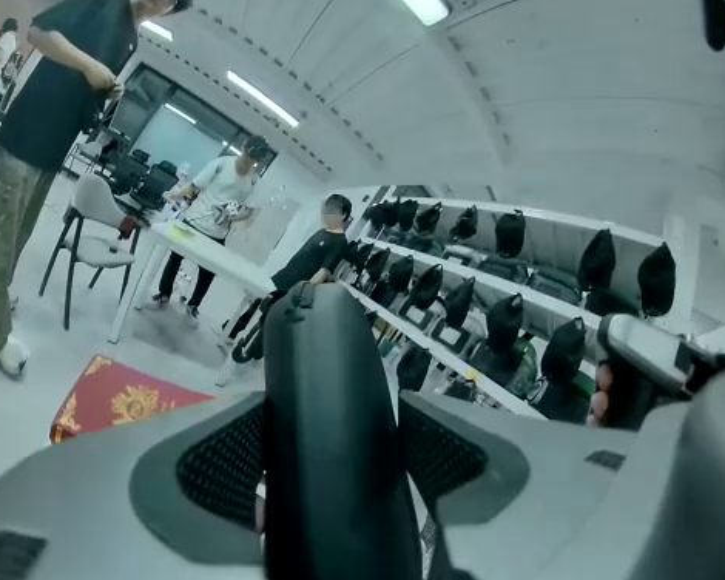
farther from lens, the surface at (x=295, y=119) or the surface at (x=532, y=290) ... surface at (x=295, y=119)
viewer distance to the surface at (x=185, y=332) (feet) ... 5.0
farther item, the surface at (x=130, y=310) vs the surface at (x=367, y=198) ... surface at (x=367, y=198)
